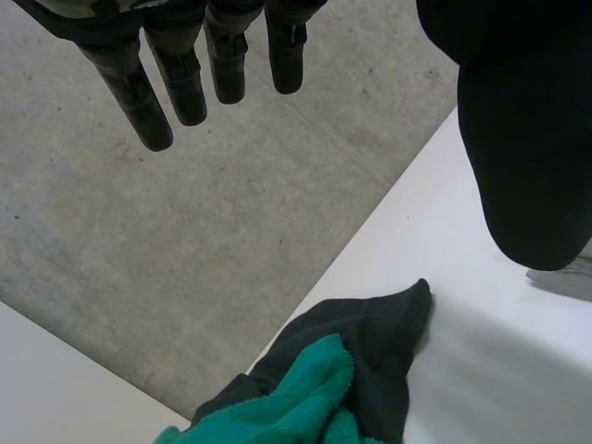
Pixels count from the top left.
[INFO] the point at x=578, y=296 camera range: 23.4 centimetres.
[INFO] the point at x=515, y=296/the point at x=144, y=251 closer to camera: The point at x=515, y=296.
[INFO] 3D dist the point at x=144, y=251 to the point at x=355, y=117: 44.3 centimetres.
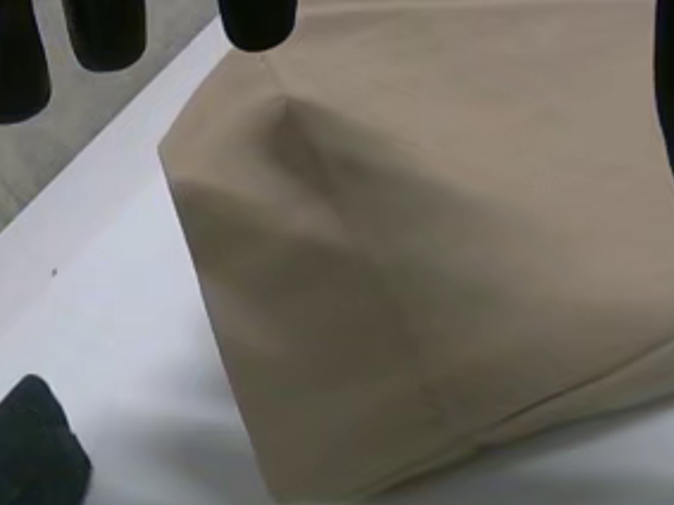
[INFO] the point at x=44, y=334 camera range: 34.5 centimetres.
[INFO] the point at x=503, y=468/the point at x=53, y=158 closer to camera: The point at x=503, y=468.
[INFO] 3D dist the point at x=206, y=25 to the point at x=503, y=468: 54.9 centimetres.
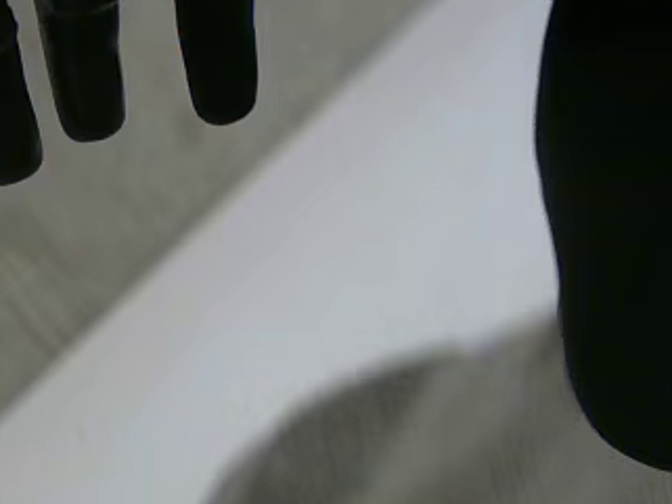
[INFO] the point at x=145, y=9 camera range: 69.7 centimetres.
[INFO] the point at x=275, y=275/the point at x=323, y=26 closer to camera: The point at x=275, y=275.
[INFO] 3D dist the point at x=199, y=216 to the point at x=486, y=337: 42.1 centimetres.
